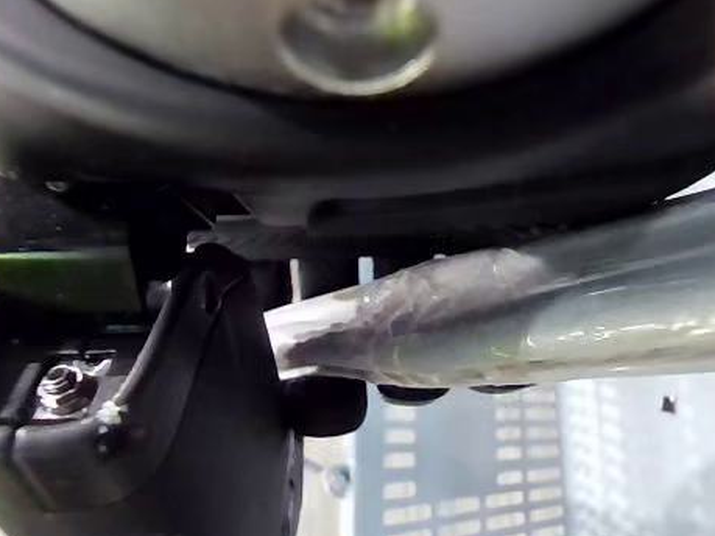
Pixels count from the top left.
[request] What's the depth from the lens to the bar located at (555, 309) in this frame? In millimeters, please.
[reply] 71
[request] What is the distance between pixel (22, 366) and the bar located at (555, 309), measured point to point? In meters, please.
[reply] 0.074
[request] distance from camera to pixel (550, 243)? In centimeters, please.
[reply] 7.4
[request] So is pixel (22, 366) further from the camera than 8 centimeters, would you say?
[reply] nope
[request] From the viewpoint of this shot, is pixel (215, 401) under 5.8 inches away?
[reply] yep
